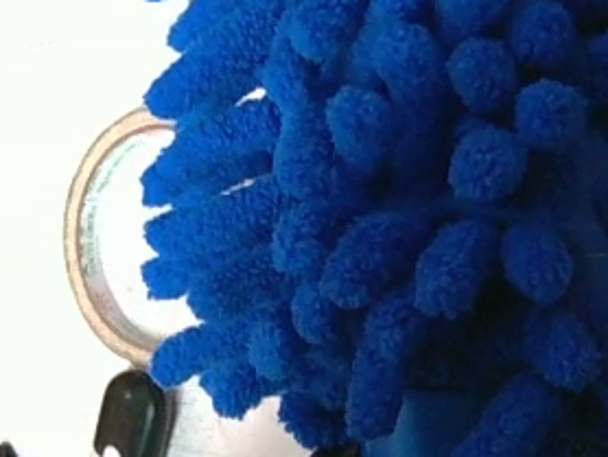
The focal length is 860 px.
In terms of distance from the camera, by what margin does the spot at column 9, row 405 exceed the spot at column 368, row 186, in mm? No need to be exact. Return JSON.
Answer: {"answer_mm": 269}
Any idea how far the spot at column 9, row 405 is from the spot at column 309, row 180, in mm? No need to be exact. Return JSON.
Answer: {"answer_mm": 304}
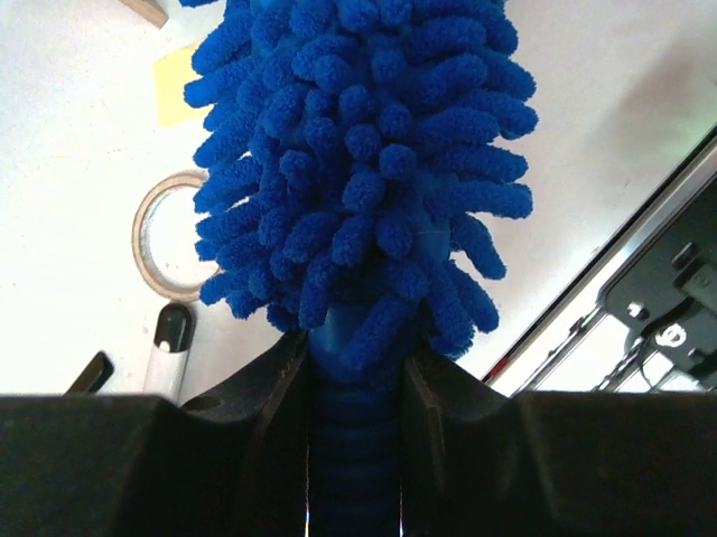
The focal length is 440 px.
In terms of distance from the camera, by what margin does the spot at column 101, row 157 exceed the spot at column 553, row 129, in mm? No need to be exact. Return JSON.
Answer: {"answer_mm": 107}
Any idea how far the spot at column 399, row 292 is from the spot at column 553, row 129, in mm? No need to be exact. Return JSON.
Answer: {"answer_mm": 197}
